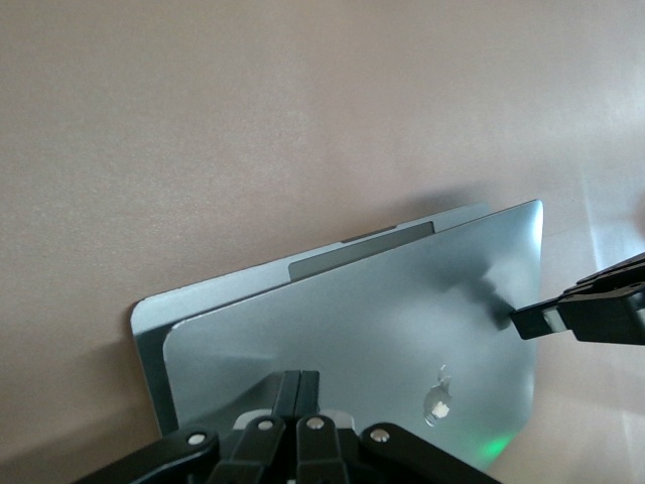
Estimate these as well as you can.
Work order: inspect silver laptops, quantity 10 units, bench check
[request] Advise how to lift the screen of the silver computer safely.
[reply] Gently, by its edge
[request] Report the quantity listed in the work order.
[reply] 10 units
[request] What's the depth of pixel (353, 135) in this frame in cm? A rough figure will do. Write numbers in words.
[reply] Twenty-seven centimetres
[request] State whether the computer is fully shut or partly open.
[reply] Partly open
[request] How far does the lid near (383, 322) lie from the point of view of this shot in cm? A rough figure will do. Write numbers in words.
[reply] Twenty-three centimetres
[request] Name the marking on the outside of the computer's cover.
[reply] A shiny apple logo
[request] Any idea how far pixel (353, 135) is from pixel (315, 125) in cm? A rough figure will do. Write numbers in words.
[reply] Three centimetres
